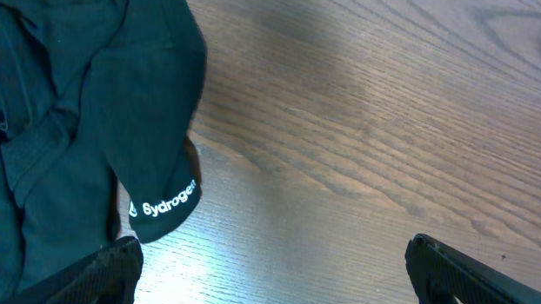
the camera and point column 9, row 278 less than 10 cm apart? nope
In this image, which is closer: point column 464, row 264 or point column 35, row 102? point column 464, row 264
Which is closest to the camera between point column 102, row 234 and point column 534, row 257? point column 102, row 234
Give me the depth of point column 214, row 84. I need it in centimetres. 27.0
